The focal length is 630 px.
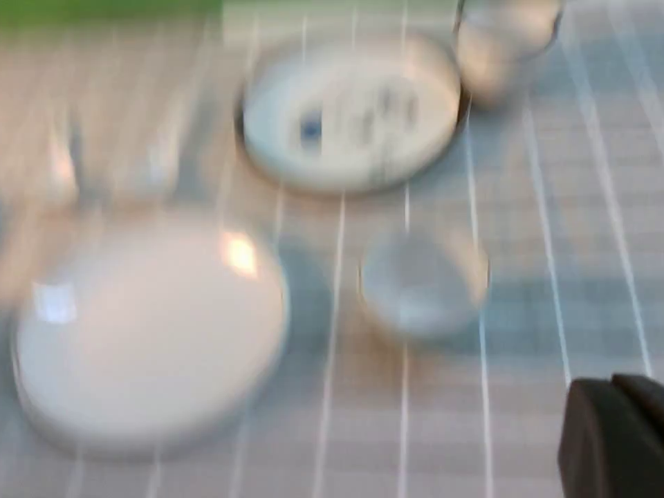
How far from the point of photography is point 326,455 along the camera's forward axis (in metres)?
0.366

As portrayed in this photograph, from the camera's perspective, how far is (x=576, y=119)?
49.4 centimetres

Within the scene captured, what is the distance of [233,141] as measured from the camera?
54.5cm

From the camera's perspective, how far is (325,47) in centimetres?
61.0

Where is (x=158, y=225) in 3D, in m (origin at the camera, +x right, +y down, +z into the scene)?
(-0.132, -0.018, 0.493)

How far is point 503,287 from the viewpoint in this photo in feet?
1.351

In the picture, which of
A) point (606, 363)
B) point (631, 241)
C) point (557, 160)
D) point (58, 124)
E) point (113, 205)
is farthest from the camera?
point (58, 124)

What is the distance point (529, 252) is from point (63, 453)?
32.3 cm

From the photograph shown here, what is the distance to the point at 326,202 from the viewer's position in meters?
0.484

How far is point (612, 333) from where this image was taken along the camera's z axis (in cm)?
38.0

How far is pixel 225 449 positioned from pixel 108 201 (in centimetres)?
24.1

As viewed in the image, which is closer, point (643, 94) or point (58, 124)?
point (643, 94)

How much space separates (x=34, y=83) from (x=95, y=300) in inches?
11.78

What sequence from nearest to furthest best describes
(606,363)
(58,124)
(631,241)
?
(606,363), (631,241), (58,124)

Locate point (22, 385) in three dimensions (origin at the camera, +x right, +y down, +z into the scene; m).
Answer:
(-0.193, 0.086, 0.409)

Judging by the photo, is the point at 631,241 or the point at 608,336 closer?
the point at 608,336

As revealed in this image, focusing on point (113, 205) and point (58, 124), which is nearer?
point (113, 205)

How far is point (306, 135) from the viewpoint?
1.741 ft

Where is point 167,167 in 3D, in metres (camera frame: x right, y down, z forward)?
(-0.137, -0.068, 0.538)

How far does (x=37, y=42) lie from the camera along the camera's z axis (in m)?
0.672

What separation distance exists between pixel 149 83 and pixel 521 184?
14.26 inches

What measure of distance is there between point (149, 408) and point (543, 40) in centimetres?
39.3

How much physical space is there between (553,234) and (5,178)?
17.72 inches
